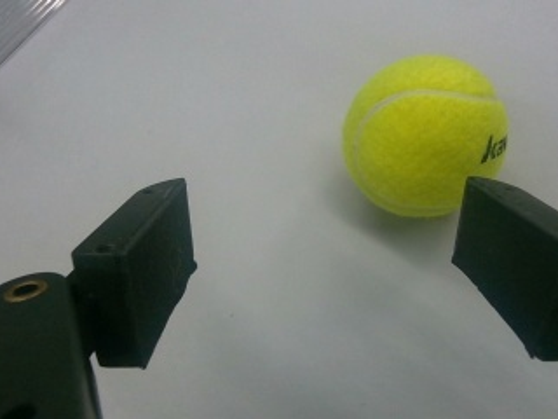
Input: Taking the ball at pixel (426, 133) as the reference, how far behind it is point (251, 273) in depth?
Output: 6.5 cm.
Input: Taking point (30, 278) as the reference, how far behind it is point (368, 215) in depth?
Output: 11.4 cm.
Input: Taking point (20, 266) as the reference, how far behind it is point (72, 34) in depth?
Output: 8.5 cm.
Input: Taking point (332, 121) as the reference, how far behind it is point (204, 18) in depth?
Output: 7.0 cm.
Input: Can you measure the ball at pixel (426, 133) to point (332, 121)?
Output: 9.2 cm.
Input: Find the distance between point (251, 273) and point (368, 215).
Output: 6.6 cm.
Input: Can you estimate how far point (72, 34) is from point (20, 266)?
Output: 20.3 cm.
